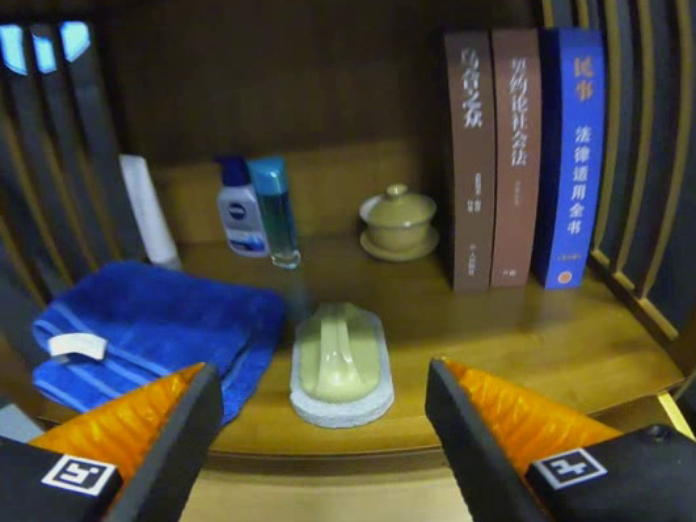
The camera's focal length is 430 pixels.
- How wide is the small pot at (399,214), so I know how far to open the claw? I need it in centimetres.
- 6.9 cm
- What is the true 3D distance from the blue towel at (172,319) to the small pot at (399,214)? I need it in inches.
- 9.9 in
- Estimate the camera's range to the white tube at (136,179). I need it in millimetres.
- 446 mm
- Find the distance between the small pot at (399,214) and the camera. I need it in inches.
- 17.2 in
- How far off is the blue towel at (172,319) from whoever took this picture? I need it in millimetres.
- 311 mm
